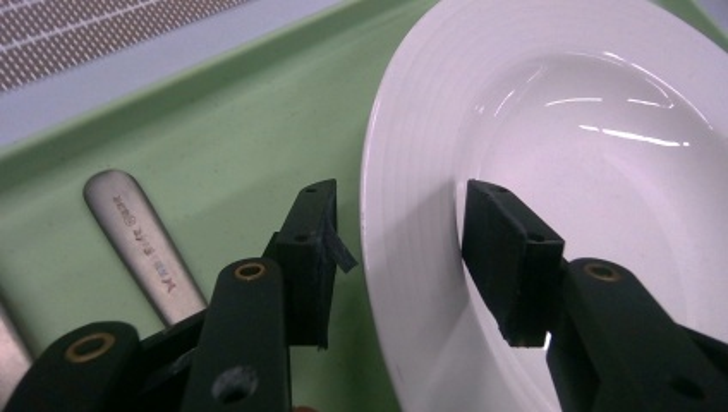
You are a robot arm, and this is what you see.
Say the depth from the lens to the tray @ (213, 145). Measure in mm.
~116 mm
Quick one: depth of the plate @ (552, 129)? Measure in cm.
~15.1 cm
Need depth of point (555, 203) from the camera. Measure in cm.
~14.5 cm
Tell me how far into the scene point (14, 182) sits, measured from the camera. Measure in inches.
~3.7 in
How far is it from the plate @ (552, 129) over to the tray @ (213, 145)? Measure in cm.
~12.9 cm
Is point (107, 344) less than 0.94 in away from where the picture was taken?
Nope
